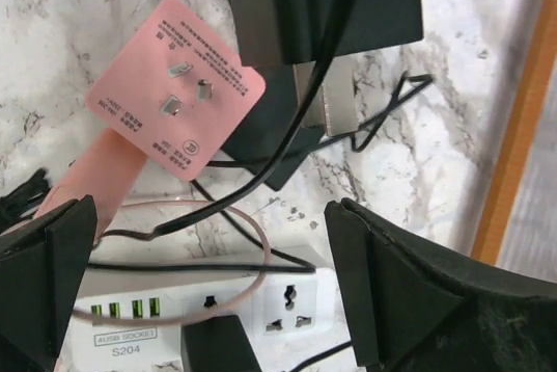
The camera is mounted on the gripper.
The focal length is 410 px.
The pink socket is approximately 59 mm in width.
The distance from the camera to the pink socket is 175 mm.
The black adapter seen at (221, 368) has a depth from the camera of 196 mm.
